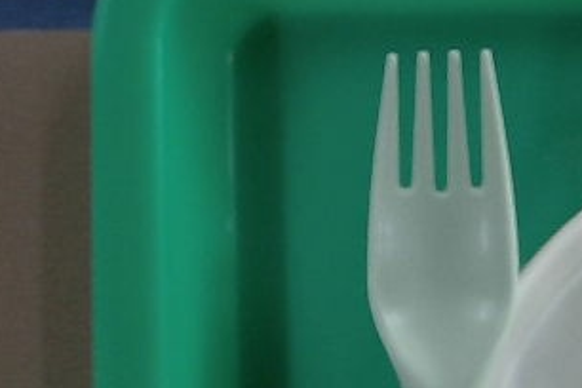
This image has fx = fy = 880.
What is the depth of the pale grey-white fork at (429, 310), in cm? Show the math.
Actual size ≈ 2.5 cm
Edges: (371, 310), (510, 310)
Apparent size = 510 - 371 = 139 px
Depth = focal length × actual size / apparent size = 880 × 2.5 / 139 = 15.8 cm
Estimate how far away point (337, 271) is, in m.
0.20
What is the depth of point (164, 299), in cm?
17.7
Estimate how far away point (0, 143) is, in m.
0.21
